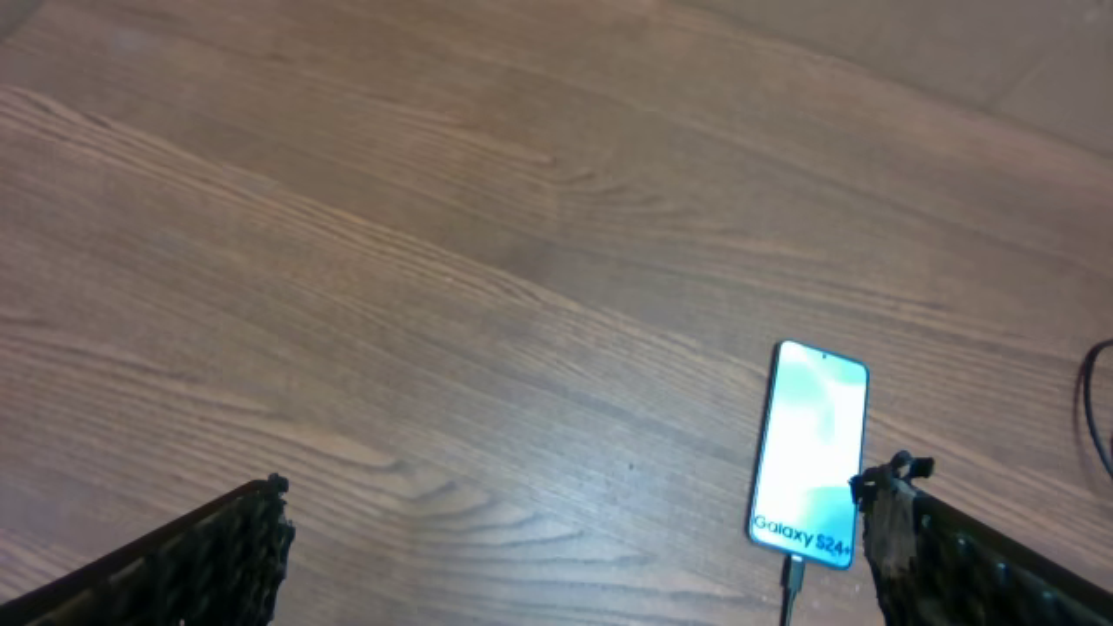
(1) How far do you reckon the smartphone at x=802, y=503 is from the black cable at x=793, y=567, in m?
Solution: 0.044
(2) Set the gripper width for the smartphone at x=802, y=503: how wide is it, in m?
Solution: 0.077
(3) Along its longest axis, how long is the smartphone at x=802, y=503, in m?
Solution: 0.154
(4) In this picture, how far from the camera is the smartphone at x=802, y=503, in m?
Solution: 0.403
